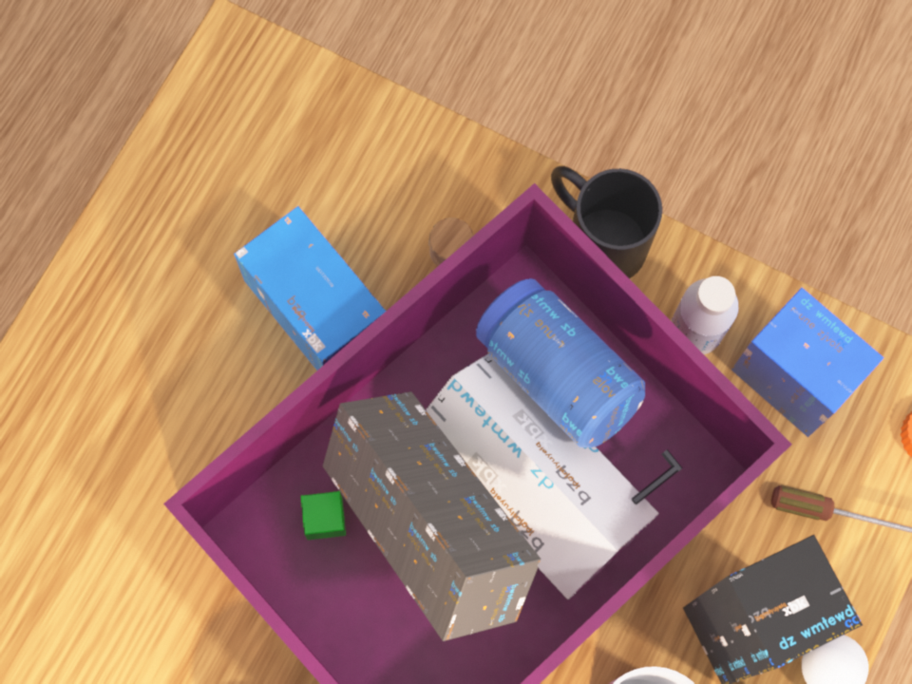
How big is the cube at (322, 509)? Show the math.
Actual size ≈ 3.7 cm
Endpoints: (321, 493), (325, 537)
Size in pixels = √((325 - 321)² + (537 - 493)²) = 44 px
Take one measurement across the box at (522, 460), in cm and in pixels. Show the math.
Actual size ≈ 19.4 cm
Endpoints: (447, 382), (614, 557)
Size in pixels = √((614 - 447)² + (557 - 382)²) = 242 px
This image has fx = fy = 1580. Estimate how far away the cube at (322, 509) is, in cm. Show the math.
Distance = focal length × actual size / size in pixels = 1580 × 3.7 / 44 = 132.9 cm
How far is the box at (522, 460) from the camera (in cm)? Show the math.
Distance = focal length × actual size / size in pixels = 1580 × 19.4 / 242 = 126.7 cm
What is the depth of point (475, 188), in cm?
144.1
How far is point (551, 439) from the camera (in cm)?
129.5
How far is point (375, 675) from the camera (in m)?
1.321
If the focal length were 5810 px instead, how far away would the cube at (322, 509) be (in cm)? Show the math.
Distance = focal length × actual size / size in pixels = 5810 × 3.7 / 44 = 488.6 cm
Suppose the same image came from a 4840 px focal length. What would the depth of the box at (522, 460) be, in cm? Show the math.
Distance = focal length × actual size / size in pixels = 4840 × 19.4 / 242 = 388.0 cm
